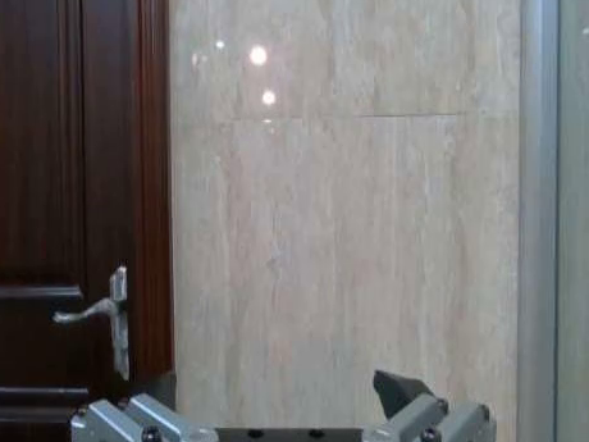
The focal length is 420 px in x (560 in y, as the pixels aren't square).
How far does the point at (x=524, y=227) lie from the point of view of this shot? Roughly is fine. 61 cm.
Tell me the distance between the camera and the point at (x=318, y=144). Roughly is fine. It's about 61 cm away.
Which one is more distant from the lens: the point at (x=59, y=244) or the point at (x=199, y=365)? The farther one is the point at (x=59, y=244).
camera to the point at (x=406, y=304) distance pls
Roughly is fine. 61 cm.
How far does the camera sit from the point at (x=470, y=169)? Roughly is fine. I'd estimate 62 cm.
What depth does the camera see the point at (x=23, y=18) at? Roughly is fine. Around 70 cm.
